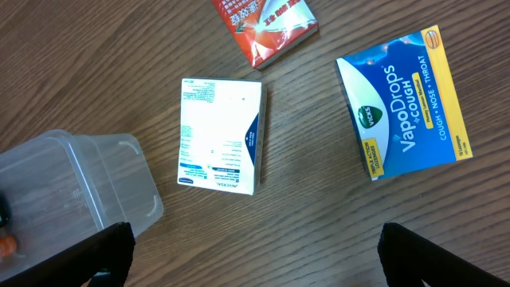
(1) Which direction, left or right, would a camera pan that heads away from the box at (395, 76)?
Solution: left
(2) Moving sideways at a steady speed, the box at (395, 76) would exit the picture slowest by heading which way, left or right?
Solution: left
